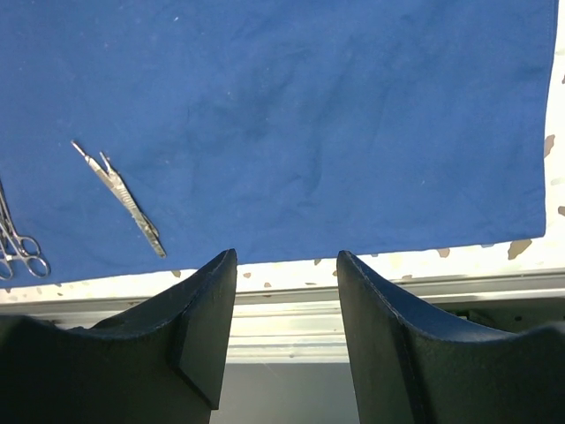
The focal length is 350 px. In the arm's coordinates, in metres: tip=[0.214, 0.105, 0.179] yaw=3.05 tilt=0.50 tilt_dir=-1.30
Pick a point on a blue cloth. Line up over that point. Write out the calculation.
Blue cloth: pixel (281, 130)
Spot straight below the gripper: (325, 163)
Gap right in the picture: about -0.038 m
Gap up in the picture: about 0.028 m
Picture right, in the arm's axes = (cos(yaw), sin(yaw)) = (cos(3.05), sin(3.05)) = (-0.996, 0.091)
Picture up, in the arm's axes = (-sin(yaw), cos(yaw)) = (-0.091, -0.996)
Move = gap right * picture right + gap up * picture up = -0.038 * (-0.996, 0.091) + 0.028 * (-0.091, -0.996) = (0.035, -0.031) m
Target = tip + move = (0.214, 0.105) + (0.035, -0.031) = (0.249, 0.074) m
Distance to move = sqrt(0.035^2 + (-0.031)^2) = 0.047 m
Lined up before moving (within 0.02 m)? 0.047 >= 0.02, so no
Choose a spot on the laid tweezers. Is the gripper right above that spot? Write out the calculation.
Laid tweezers: pixel (110, 177)
Spot straight below the gripper: (325, 163)
Gap right in the picture: about -0.208 m
Gap up in the picture: about -0.021 m
Picture right, in the arm's axes = (cos(yaw), sin(yaw)) = (cos(3.05), sin(3.05)) = (-0.996, 0.091)
Picture up, in the arm's axes = (-sin(yaw), cos(yaw)) = (-0.091, -0.996)
Move = gap right * picture right + gap up * picture up = -0.208 * (-0.996, 0.091) + (-0.021) * (-0.091, -0.996) = (0.209, 0.002) m
Target = tip + move = (0.214, 0.105) + (0.209, 0.002) = (0.423, 0.107) m
Distance to move = sqrt(0.209^2 + 0.002^2) = 0.209 m
Lined up (within 0.02 m)? 0.209 >= 0.02, so no
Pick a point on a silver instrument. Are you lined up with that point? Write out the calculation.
Silver instrument: pixel (16, 247)
Spot straight below the gripper: (325, 163)
Gap right in the picture: about -0.365 m
Gap up in the picture: about -0.119 m
Picture right, in the arm's axes = (cos(yaw), sin(yaw)) = (cos(3.05), sin(3.05)) = (-0.996, 0.091)
Picture up, in the arm's axes = (-sin(yaw), cos(yaw)) = (-0.091, -0.996)
Move = gap right * picture right + gap up * picture up = -0.365 * (-0.996, 0.091) + (-0.119) * (-0.091, -0.996) = (0.374, 0.085) m
Target = tip + move = (0.214, 0.105) + (0.374, 0.085) = (0.588, 0.190) m
Distance to move = sqrt(0.374^2 + 0.085^2) = 0.384 m
Lined up (within 0.02 m)? 0.384 >= 0.02, so no
